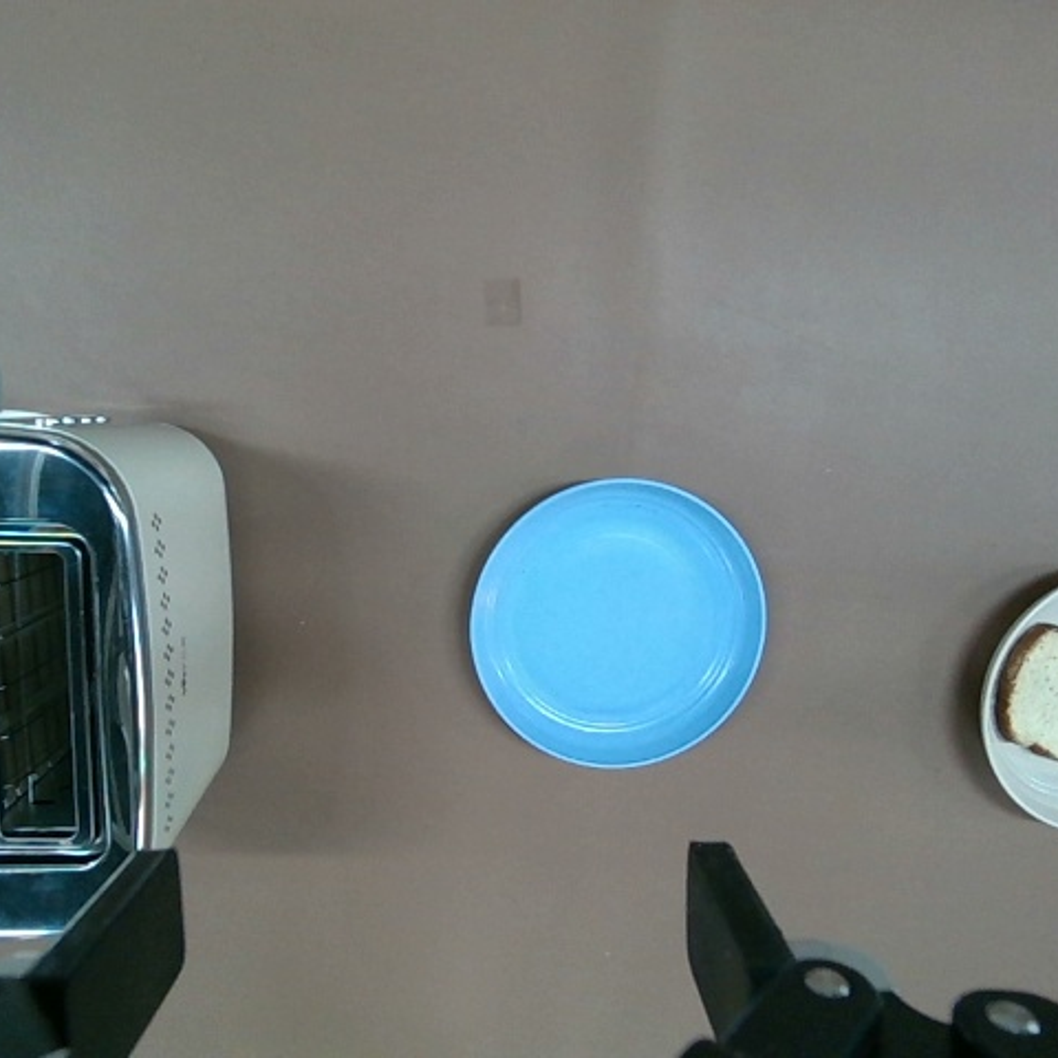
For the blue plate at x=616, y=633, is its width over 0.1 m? yes
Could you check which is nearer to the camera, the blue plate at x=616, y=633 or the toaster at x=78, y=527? the toaster
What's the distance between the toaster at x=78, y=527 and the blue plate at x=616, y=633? Around 0.345 m, point to point.
